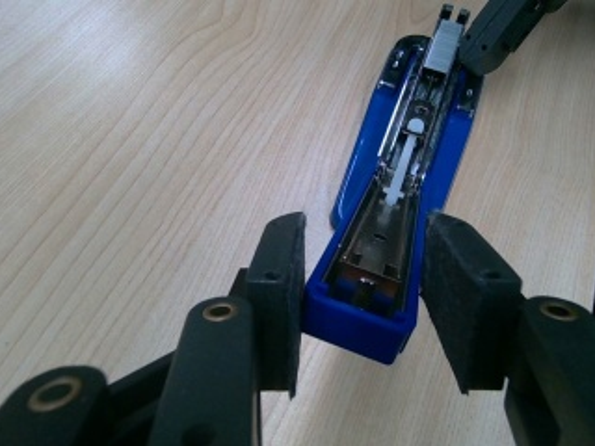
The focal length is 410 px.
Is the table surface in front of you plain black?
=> No, the table surface is a light wood colour.
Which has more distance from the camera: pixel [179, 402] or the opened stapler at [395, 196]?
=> opened stapler at [395, 196]
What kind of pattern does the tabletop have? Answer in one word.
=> Woodgrain
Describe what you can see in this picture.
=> An opened blue stapler lies on a light tabletop between two black gripper fingers, with another black part touching its far end.
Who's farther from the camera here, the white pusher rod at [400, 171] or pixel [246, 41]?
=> pixel [246, 41]
